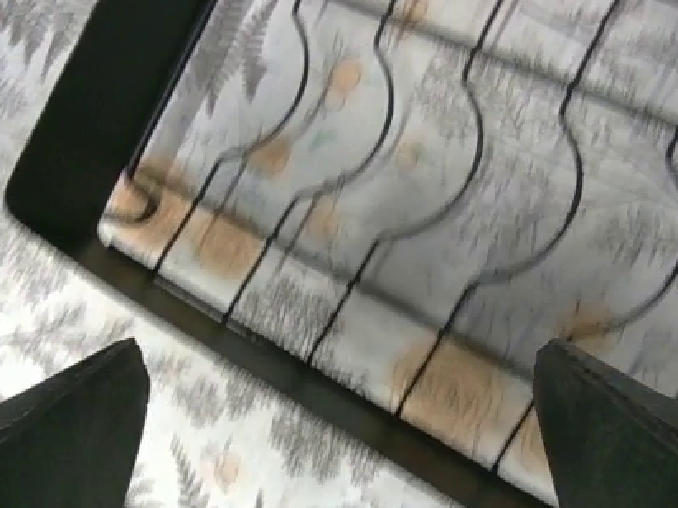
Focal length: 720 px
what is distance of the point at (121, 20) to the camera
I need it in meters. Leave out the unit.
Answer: 0.244
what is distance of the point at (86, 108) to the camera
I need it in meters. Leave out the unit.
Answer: 0.248
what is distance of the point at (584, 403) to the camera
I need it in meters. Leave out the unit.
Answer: 0.118
